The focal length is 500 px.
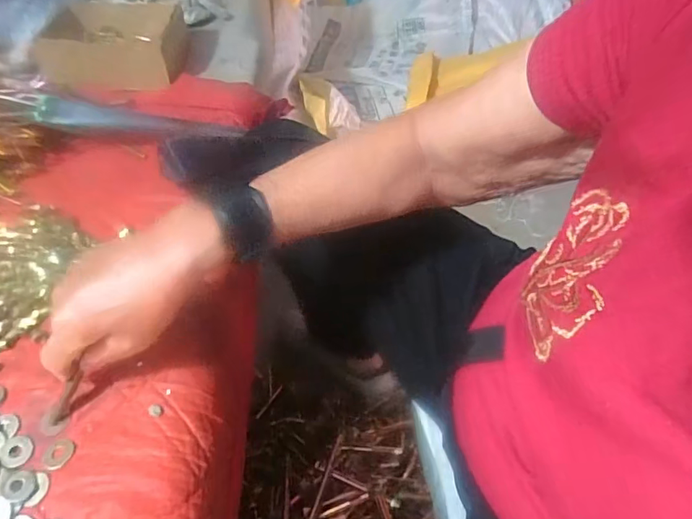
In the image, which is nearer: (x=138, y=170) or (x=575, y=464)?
(x=575, y=464)

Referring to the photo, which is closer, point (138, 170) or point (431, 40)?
point (138, 170)

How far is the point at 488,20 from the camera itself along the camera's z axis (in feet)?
4.98

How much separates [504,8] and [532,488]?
1555 millimetres

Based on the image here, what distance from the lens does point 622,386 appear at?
24.8cm

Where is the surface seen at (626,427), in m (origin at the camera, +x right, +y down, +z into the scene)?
(0.133, 0.079, 0.246)

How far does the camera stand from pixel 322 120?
130.2 cm

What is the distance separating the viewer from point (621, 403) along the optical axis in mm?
249

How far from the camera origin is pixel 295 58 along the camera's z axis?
4.134 feet

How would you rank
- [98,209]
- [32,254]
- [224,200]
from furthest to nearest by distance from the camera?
[98,209] → [32,254] → [224,200]

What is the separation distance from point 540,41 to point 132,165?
469 mm

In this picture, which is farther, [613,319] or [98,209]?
[98,209]

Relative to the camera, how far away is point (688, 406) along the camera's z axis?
0.718 ft

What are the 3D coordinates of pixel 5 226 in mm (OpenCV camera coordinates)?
(-359, -35, 506)

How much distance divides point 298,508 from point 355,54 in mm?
1361

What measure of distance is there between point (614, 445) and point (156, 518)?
0.28m

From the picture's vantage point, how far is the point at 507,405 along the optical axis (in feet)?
1.10

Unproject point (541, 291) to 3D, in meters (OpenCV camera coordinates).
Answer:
(0.116, 0.018, 0.300)

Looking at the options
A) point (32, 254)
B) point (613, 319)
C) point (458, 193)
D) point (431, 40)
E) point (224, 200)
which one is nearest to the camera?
point (613, 319)

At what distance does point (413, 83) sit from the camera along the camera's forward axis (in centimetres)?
129.4

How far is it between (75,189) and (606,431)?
549 mm

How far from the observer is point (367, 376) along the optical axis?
0.81 meters

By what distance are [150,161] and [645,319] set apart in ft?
1.72
